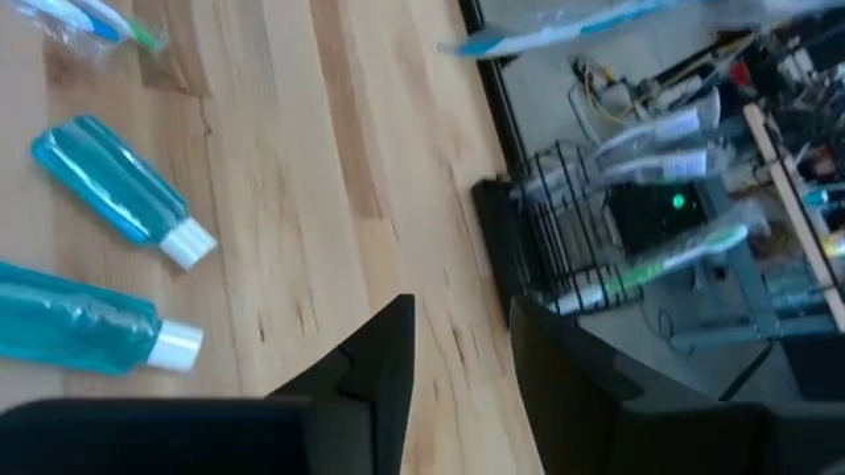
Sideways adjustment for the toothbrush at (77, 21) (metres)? I'd say 0.202 m left.
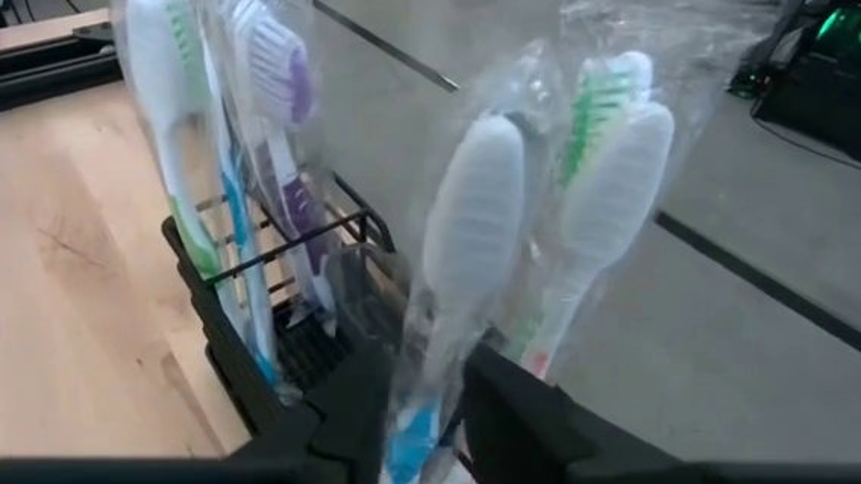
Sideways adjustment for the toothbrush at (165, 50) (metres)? I'd say 0.059 m left.
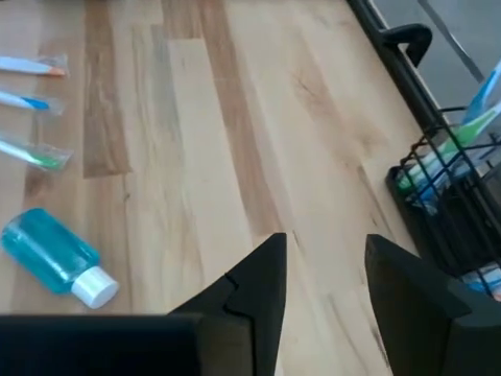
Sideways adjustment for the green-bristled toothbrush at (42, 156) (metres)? I'd say 0.234 m left.
